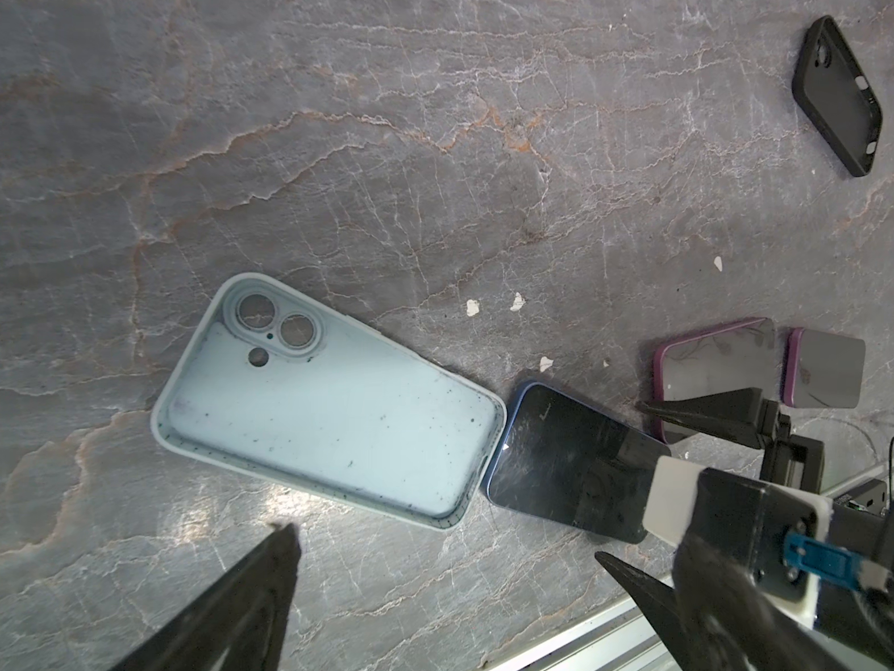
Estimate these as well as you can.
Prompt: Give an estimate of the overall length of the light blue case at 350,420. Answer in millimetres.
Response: 155

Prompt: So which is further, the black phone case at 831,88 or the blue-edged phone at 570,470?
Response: black phone case

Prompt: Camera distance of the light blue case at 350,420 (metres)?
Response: 0.188

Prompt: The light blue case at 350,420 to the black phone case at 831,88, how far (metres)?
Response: 0.498

